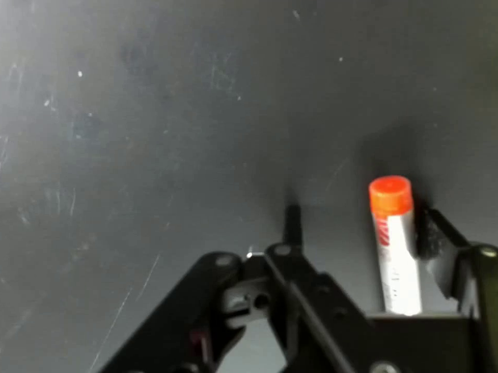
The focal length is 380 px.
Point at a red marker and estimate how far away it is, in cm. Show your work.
Location: (397, 264)
Opposite edges: (377, 247), (415, 243)
Size in pixels = √((415 − 377)² + (247 − 243)²) = 38 px
Real size ≈ 1.6 cm
Distance from the camera = focal length × real size / size in pixels = 380 × 1.6 / 38 = 16.0 cm
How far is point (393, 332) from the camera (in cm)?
9.0
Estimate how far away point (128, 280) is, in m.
0.185
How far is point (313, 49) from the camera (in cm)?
13.6
